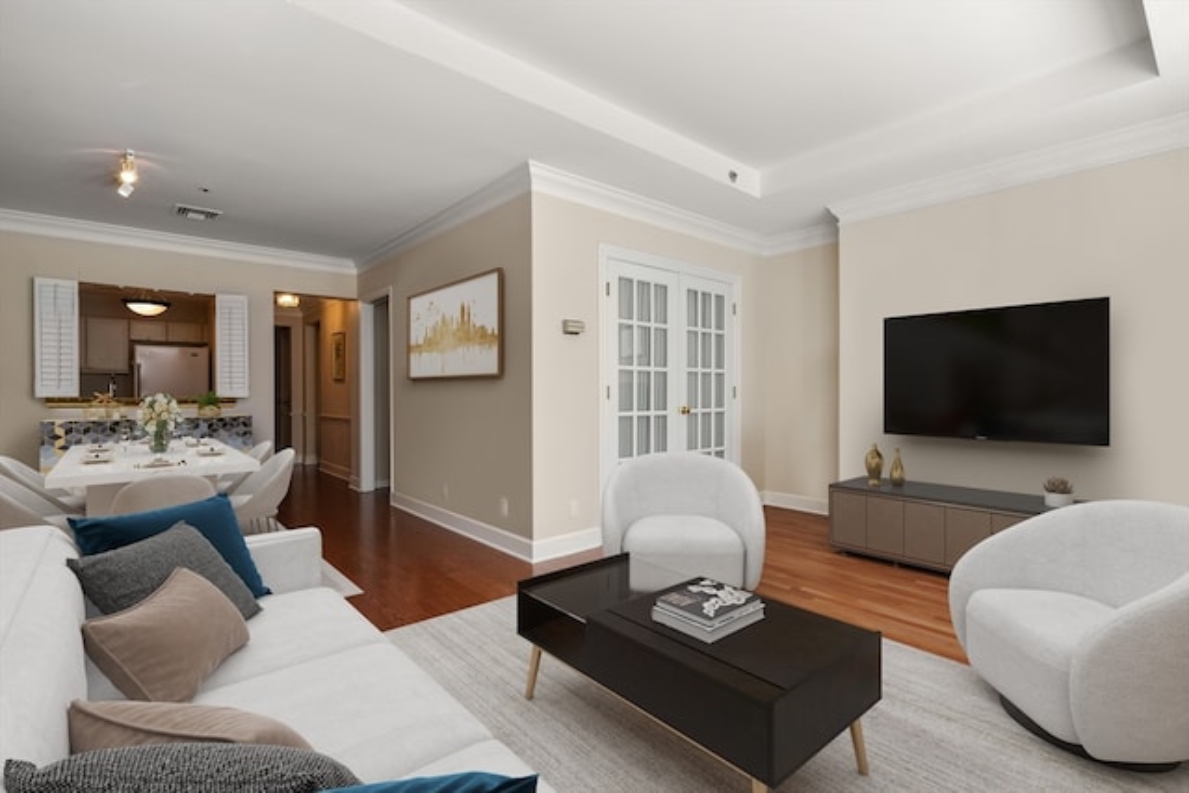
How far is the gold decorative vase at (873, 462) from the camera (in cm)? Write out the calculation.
Edges: (874, 444), (874, 485)
Real span ≈ 29.9 cm
Apparent span = 485 - 444 = 41 px
Focal length ≈ 590 px
Depth = focal length * real span / apparent span = 590 * 29.9 / 41 = 430.3 cm
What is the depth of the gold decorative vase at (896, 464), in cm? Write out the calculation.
Edges: (894, 447), (899, 486)
Real span ≈ 27.6 cm
Apparent span = sqrt((899 - 894)^2 + (486 - 447)^2) = 39 px
Depth = focal length * real span / apparent span = 590 * 27.6 / 39 = 417.5 cm
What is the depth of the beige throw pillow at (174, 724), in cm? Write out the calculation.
Edges: (68, 734), (293, 729)
Real span ≈ 35.8 cm
Apparent span = sqrt((293 - 68)^2 + (734 - 729)^2) = 225 px
Depth = focal length * real span / apparent span = 590 * 35.8 / 225 = 93.9 cm
